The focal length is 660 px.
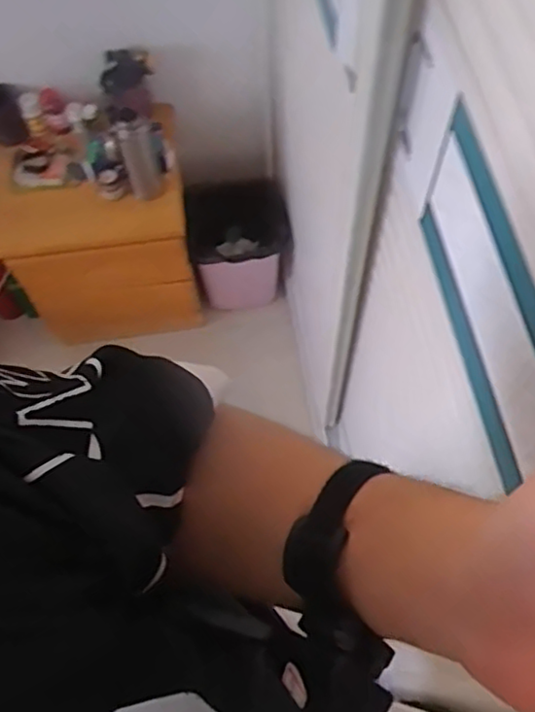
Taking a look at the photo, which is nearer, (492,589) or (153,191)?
(492,589)

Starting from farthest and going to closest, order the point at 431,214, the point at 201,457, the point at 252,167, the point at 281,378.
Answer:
1. the point at 281,378
2. the point at 252,167
3. the point at 431,214
4. the point at 201,457

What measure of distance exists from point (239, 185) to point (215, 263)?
0.252 m

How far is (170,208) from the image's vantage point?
1341 millimetres

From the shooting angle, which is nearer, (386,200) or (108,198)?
(386,200)

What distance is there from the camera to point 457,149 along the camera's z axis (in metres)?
0.559

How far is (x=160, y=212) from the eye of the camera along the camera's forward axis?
1.365m

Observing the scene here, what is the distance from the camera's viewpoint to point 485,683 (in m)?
0.255

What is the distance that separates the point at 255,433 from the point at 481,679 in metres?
0.170

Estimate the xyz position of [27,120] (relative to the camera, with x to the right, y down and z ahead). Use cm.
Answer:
(-48.7, -47.8, 132.5)

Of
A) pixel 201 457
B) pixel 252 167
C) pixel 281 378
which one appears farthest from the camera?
pixel 281 378

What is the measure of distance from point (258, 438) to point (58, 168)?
1234mm

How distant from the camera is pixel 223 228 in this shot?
5.662ft

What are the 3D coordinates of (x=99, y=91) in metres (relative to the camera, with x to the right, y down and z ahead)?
(-0.365, -0.575, 1.412)

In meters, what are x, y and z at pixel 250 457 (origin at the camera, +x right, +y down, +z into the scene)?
(-0.009, 0.057, 0.370)

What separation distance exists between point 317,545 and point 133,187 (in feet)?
3.976

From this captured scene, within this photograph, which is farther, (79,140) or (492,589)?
(79,140)

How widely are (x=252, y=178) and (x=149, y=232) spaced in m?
0.405

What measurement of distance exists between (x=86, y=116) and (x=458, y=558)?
1.399m

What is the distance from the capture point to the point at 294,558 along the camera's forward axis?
0.320m

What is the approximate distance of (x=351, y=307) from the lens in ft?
3.412

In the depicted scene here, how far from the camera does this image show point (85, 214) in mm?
1403

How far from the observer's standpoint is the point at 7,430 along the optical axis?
26.9 cm
